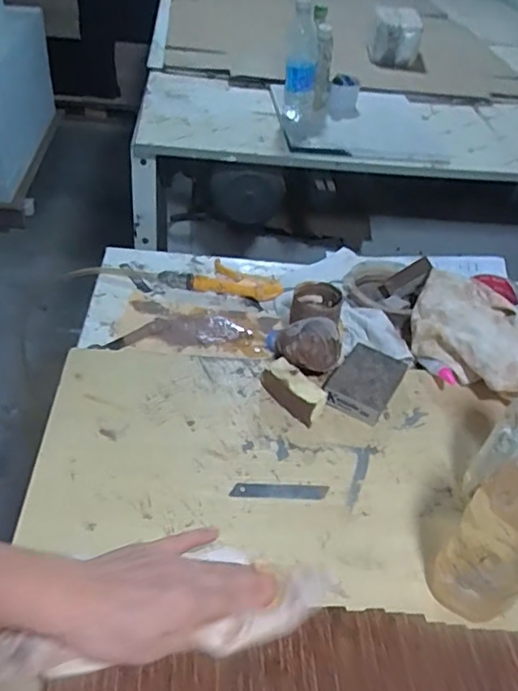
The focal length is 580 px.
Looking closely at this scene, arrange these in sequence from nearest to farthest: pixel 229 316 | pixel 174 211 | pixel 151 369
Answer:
pixel 151 369 < pixel 229 316 < pixel 174 211

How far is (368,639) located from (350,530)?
14.8cm

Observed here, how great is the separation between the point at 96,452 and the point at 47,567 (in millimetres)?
246

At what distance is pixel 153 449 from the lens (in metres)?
0.610

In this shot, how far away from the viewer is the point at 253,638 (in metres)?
0.374

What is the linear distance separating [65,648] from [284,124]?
1.196 m

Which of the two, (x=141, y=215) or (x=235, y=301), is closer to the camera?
(x=235, y=301)

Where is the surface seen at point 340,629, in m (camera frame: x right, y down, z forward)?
(0.061, 0.215, 0.422)

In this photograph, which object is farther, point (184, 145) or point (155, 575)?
point (184, 145)

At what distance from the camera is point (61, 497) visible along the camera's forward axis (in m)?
0.547

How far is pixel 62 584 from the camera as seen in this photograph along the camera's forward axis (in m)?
0.352

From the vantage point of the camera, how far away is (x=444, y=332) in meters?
0.741

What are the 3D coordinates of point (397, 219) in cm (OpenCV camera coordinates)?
(39.7, -35.8, 176.3)

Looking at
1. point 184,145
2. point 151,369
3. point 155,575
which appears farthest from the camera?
point 184,145

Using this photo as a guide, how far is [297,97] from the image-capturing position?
1.314m

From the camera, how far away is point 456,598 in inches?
19.86

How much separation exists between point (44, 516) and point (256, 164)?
0.910 metres

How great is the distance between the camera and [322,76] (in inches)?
51.27

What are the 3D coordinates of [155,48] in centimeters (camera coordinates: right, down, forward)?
(-28.1, -78.2, 163.8)

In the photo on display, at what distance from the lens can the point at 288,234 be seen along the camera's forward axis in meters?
1.708

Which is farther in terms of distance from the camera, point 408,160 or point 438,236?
point 438,236

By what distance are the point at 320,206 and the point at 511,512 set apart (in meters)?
1.183

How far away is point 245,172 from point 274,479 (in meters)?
0.830
